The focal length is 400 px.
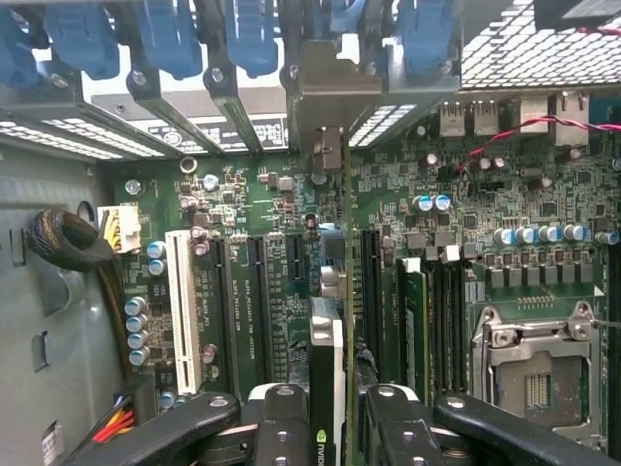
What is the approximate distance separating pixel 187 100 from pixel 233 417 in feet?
0.284

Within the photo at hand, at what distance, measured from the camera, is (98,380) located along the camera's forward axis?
0.195 meters

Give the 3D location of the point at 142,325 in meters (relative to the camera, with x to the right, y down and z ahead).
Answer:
(-0.090, 0.050, 0.209)

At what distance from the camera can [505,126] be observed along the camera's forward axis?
0.672ft

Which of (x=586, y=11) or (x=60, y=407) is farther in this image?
(x=60, y=407)

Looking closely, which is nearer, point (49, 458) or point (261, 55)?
point (261, 55)

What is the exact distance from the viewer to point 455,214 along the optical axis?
219 mm

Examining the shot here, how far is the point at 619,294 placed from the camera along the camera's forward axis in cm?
22.5

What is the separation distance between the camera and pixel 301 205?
215 millimetres

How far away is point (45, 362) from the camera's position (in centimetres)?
15.7

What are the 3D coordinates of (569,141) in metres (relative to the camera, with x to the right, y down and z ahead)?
(0.126, -0.044, 0.190)

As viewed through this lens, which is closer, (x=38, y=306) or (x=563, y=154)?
(x=38, y=306)

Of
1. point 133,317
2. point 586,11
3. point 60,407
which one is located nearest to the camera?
point 586,11

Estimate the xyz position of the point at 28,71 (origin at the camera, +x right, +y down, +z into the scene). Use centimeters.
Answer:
(-6.9, -4.0, 9.6)

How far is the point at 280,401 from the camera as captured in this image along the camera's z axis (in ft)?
0.327

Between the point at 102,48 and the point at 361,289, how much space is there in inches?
6.49

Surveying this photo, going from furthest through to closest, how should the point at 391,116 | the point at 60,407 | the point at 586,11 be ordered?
the point at 60,407, the point at 391,116, the point at 586,11

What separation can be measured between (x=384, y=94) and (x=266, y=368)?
0.537 feet

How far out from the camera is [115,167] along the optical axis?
20.8 cm

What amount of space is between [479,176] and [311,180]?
0.304 feet

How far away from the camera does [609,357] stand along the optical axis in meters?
0.228

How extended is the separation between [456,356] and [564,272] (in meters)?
0.077

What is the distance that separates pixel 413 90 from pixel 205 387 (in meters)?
0.188
